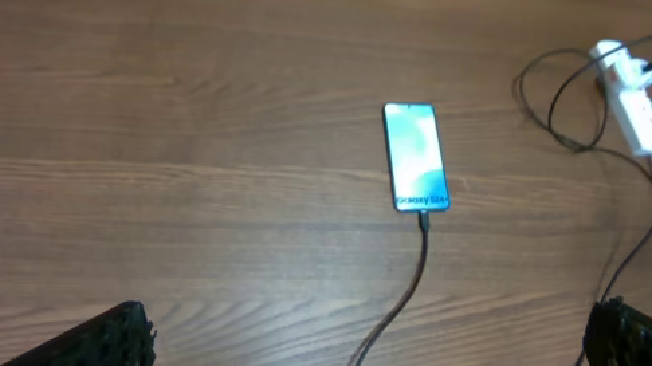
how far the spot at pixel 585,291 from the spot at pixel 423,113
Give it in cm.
32.6

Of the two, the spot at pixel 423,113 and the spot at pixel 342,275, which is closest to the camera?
spot at pixel 342,275

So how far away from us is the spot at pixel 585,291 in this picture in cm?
56.0

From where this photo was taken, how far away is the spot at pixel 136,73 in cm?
56.9

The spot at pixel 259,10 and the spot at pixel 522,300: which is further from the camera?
spot at pixel 259,10

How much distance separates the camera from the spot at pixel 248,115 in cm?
57.3

